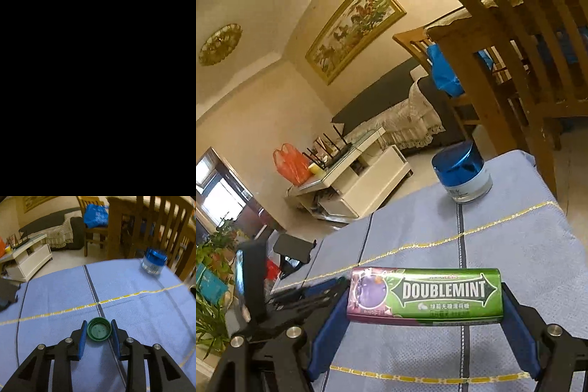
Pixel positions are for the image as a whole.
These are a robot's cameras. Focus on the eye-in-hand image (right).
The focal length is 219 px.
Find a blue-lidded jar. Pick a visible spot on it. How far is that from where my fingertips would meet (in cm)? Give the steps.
Where the fingertips would meet: pixel (425, 289), depth ≈ 12.9 cm
Blue-lidded jar: pixel (462, 171), depth ≈ 25.1 cm
Ahead = object depth - fingertip depth = 25.1 - 12.9 = 12.2 cm
Right of the fingertips ≈ 4.5 cm
Down from the fingertips ≈ -10.5 cm
Distance = √(ahead² + right² + down²) = √(12.2² + 4.5² + (-10.5)²) = 16.7 cm
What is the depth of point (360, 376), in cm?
17.7
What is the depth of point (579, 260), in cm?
14.9
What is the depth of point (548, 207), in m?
0.204
